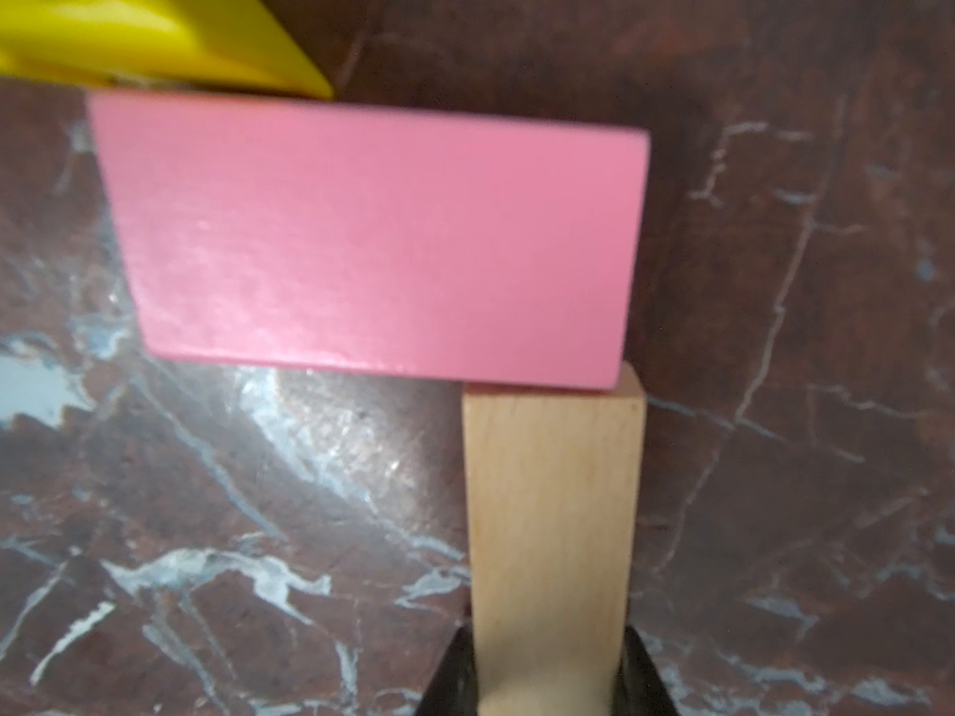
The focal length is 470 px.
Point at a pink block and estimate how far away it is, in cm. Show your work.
Pixel: (349, 238)
Edge pixels: (114, 221), (633, 258)
Span in the image = √((633 − 114)² + (258 − 221)²) = 520 px
True span ≈ 6.0 cm
Depth = focal length × true span / span in the image = 470 × 6.0 / 520 = 5.4 cm
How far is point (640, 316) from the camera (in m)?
0.07
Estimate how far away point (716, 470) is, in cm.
8.3
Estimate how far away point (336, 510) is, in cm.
8.6
